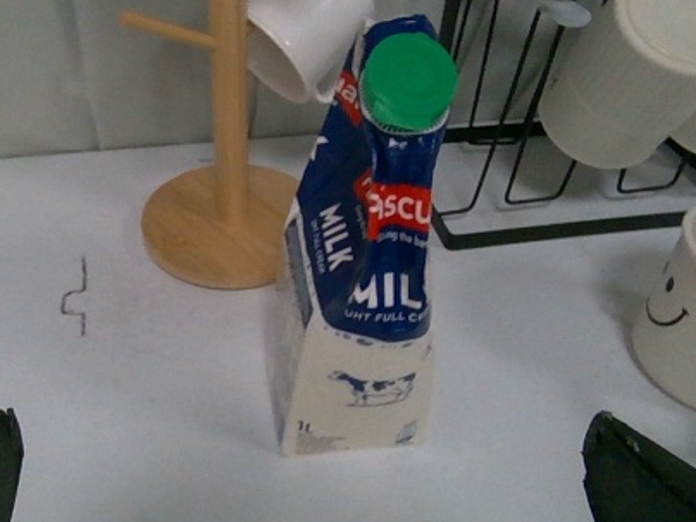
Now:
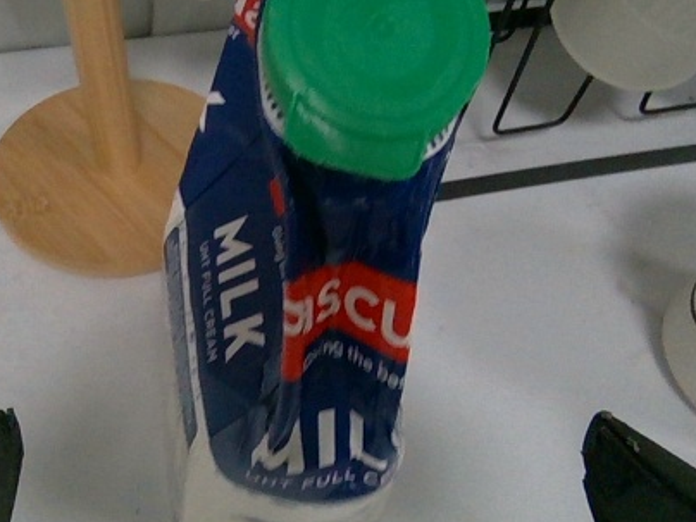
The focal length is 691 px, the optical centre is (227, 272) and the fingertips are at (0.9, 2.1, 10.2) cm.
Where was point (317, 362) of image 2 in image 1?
[384, 241]
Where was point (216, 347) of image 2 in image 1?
[324, 266]
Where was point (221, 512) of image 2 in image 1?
[322, 369]
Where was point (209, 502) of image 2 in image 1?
[317, 361]
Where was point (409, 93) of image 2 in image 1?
[423, 96]
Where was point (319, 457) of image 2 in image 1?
[385, 301]
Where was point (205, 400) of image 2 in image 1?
[318, 292]
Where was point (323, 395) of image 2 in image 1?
[387, 264]
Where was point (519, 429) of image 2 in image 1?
[525, 395]
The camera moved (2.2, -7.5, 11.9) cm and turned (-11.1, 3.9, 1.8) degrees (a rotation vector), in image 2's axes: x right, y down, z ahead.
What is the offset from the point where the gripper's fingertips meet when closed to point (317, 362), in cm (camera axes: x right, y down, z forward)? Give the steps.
Match in image 1: (384, 241)
Lens distortion: small
Corrected for the turn = (384, 241) rotated by (11.1, -3.9, -1.8) degrees = (336, 101)
Disparity in y = 101 − 362 = -261 px
Pixels from centre = 101 − 272 = -171 px
Depth = (focal length × move down − pixels from centre × move ahead) ÷ disparity = (691 × (-7.5) − (-171) × 11.9) ÷ (-261) = (-5182.5 − (-2034.9)) ÷ (-261) = -3147.6 ÷ (-261) = 12.1 cm
Right of the camera = (x − centre x) × depth ÷ focal length = (317 − 227) × 12.1 ÷ 691 = 1.6 cm
Down from the camera = (y − centre y) × depth ÷ focal length = (362 − 272) × 12.1 ÷ 691 = 1.6 cm
Offset = (right, down, depth) − fingertips = (1.6, 1.6, 12.1) − (0.9, 2.1, 10.2) = (0.7, -0.5, 1.9) cm
Between the fingers? no
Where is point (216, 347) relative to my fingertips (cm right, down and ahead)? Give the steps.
Match in image 1: (324, 266)
Lens distortion: small
Corrected for the turn = (324, 266) rotated by (11.1, -3.9, -1.8) degrees = (275, 128)
Disparity in y = 128 − 347 = -219 px
Pixels from centre = 128 − 272 = -144 px
Depth = (focal length × move down − pixels from centre × move ahead) ÷ disparity = (691 × (-7.5) − (-144) × 11.9) ÷ (-219) = (-5182.5 − (-1713.6)) ÷ (-219) = -3468.9 ÷ (-219) = 15.8 cm
Right of the camera = (x − centre x) × depth ÷ focal length = (216 − 227) × 15.8 ÷ 691 = -0.3 cm
Down from the camera = (y − centre y) × depth ÷ focal length = (347 − 272) × 15.8 ÷ 691 = 1.7 cm
Offset = (right, down, depth) − fingertips = (-0.3, 1.7, 15.8) − (0.9, 2.1, 10.2) = (-1.2, -0.4, 5.6) cm
Between the fingers? no
